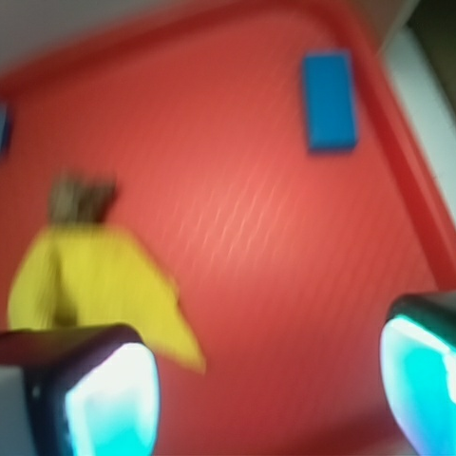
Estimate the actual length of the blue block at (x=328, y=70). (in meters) 0.066 m
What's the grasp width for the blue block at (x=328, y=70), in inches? 1.2 in
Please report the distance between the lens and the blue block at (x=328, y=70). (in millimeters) 199 mm
